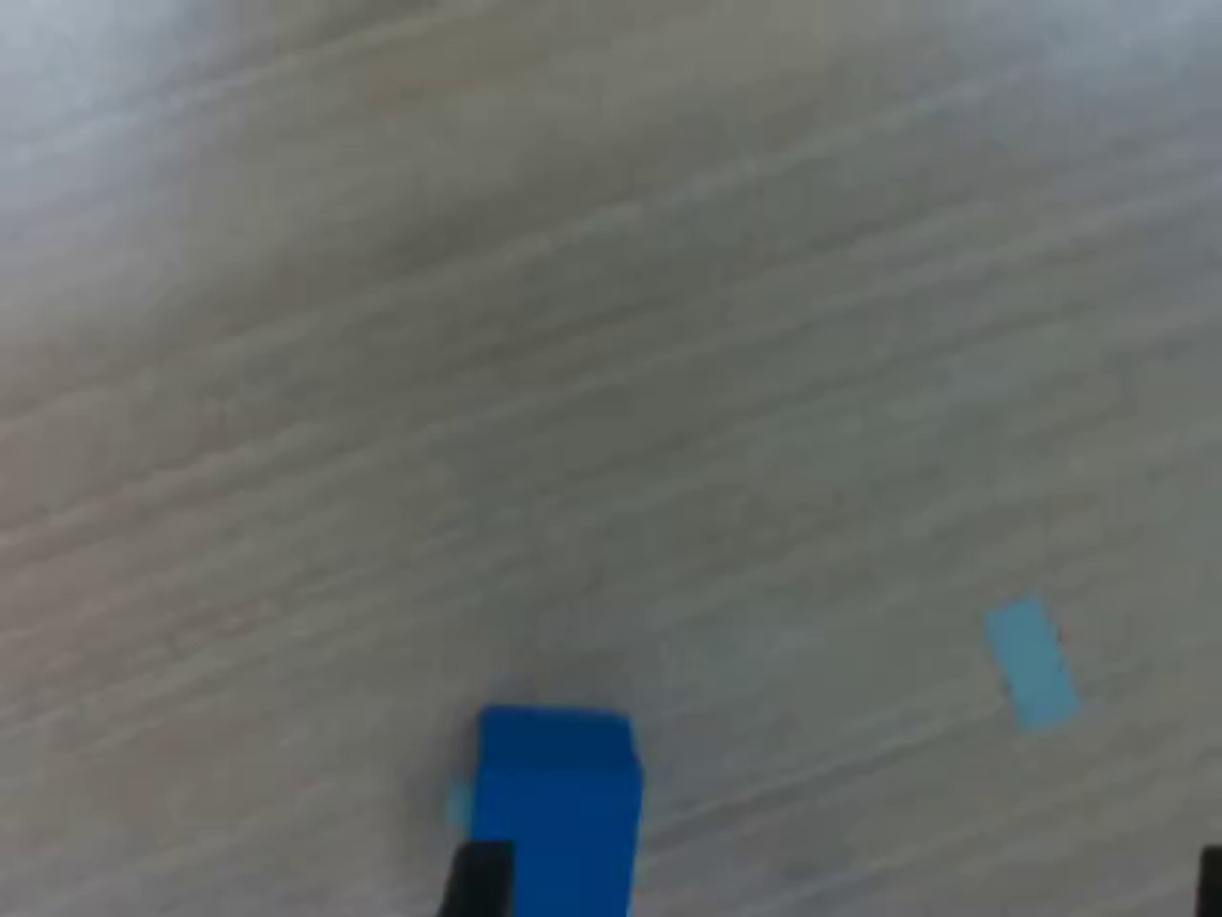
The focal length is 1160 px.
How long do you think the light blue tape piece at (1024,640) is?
2.3 cm

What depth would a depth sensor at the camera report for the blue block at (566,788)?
17.4 cm

